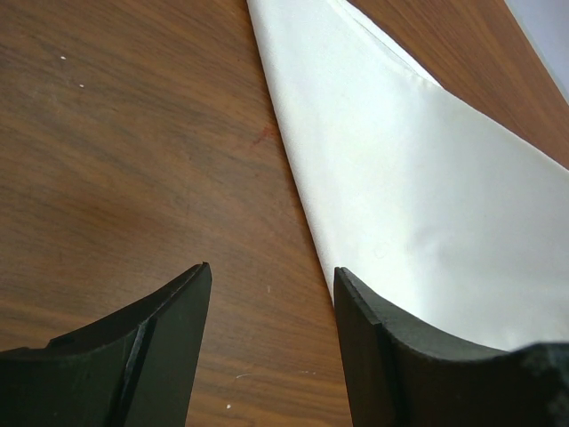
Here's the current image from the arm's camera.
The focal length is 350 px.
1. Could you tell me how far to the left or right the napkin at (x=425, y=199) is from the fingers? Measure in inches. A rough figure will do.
6 in right
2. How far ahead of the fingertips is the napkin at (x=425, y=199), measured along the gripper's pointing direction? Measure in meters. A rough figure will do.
about 0.18 m
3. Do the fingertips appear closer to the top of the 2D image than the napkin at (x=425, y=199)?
no
